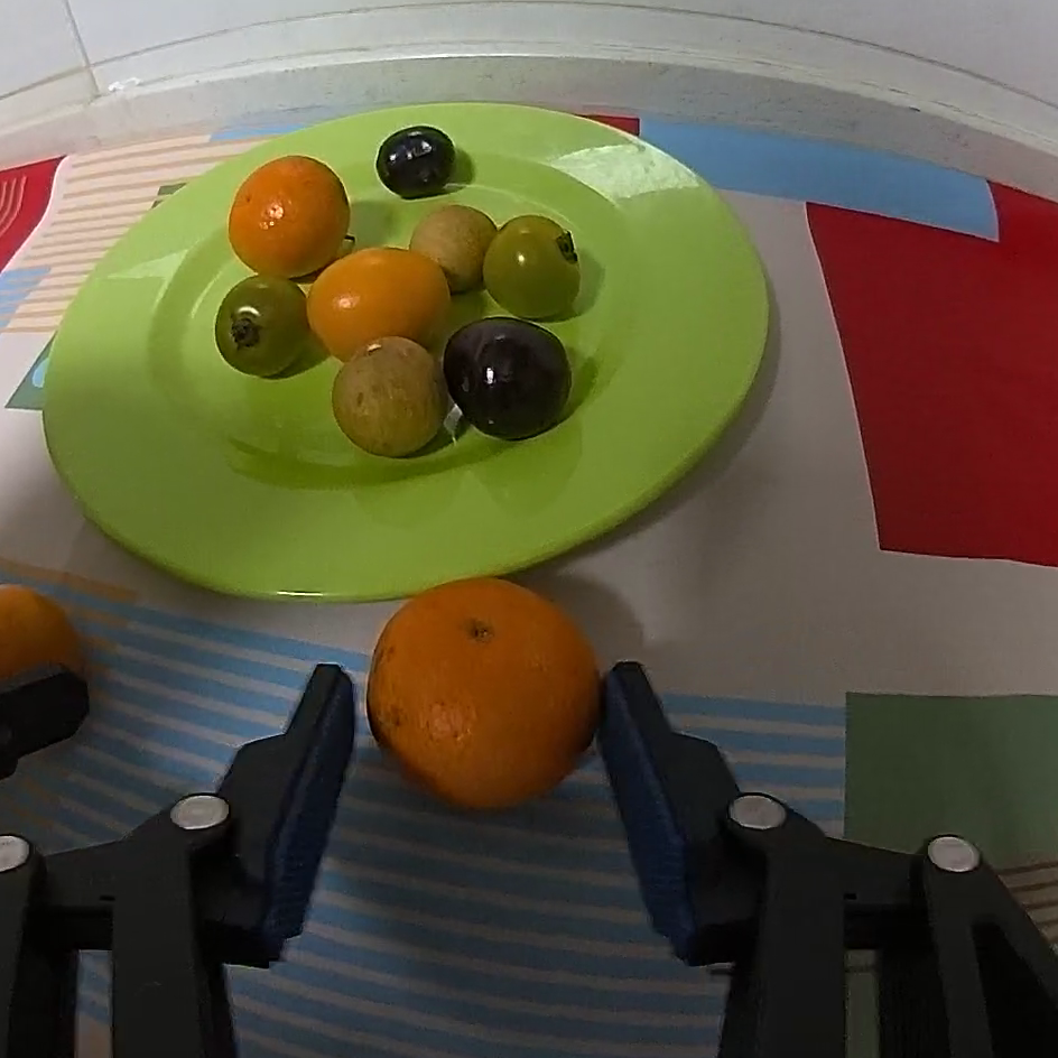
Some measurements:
Someone wants to drag the larger orange @ x=481, y=683 to the lime green plate @ x=232, y=480. Do they drag it right or left in the picture?
A. left B. right
A.
Does the larger orange @ x=481, y=683 measure wider than 5 cm?
A. Yes B. No
B.
relative to the lime green plate @ x=232, y=480, is the smaller orange @ x=288, y=212 down or up in the photo
A. down B. up
B.
which way does the larger orange @ x=481, y=683 need to move to get to the smaller orange @ x=288, y=212? left or right?
A. left B. right
A.
Seen from the camera, does the larger orange @ x=481, y=683 have to move closer or farther to get over to the lime green plate @ x=232, y=480?
A. closer B. farther
B.
If the gripper picked up the larger orange @ x=481, y=683, would it bring it closer to the camera or farther from the camera to place it at the smaller orange @ x=288, y=212?
A. farther B. closer
A.
